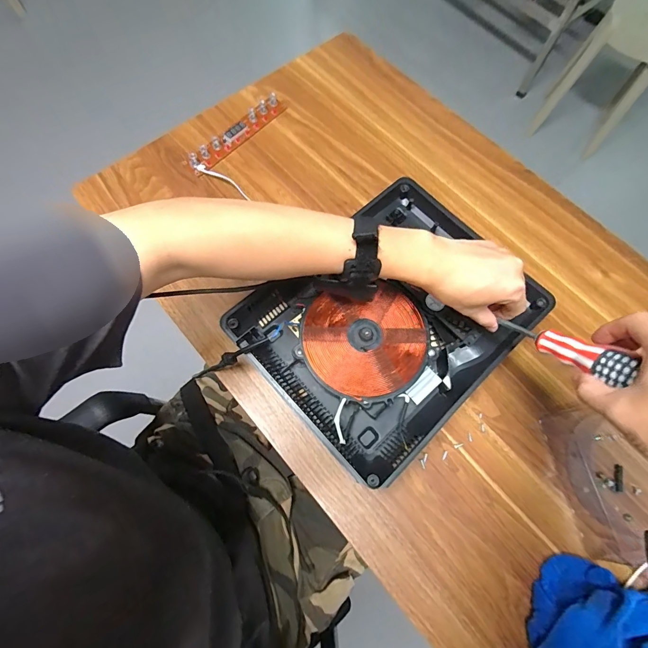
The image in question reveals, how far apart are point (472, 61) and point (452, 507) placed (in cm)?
211.6

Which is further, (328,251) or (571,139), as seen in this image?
(571,139)

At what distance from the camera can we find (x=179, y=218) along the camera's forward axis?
0.957 feet

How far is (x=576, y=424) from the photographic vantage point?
46.0cm

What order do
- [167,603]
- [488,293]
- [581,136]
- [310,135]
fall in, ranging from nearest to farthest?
1. [167,603]
2. [488,293]
3. [310,135]
4. [581,136]

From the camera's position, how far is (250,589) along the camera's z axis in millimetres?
476

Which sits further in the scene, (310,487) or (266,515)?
(266,515)

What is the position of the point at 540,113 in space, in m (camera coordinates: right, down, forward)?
(0.956, -0.928, 1.599)

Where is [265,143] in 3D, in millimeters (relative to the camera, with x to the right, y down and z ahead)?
(-99, -307, 616)

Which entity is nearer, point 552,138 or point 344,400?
point 344,400

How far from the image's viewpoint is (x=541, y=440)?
18.09 inches

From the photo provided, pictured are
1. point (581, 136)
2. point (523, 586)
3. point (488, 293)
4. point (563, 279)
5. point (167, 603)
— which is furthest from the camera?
point (581, 136)

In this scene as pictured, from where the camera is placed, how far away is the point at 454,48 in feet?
5.93

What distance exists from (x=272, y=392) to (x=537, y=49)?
2093mm

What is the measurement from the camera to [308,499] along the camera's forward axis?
0.59m

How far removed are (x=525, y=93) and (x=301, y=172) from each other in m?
1.73

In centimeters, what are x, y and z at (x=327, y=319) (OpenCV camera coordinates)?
(0.4, -0.5, 45.7)

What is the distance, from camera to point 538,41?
1675 millimetres

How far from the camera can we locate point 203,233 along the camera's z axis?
29.1cm

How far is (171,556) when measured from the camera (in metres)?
0.32

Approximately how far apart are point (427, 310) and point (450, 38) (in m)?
1.98

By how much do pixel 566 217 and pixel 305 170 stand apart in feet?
1.41

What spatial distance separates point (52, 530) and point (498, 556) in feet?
1.42
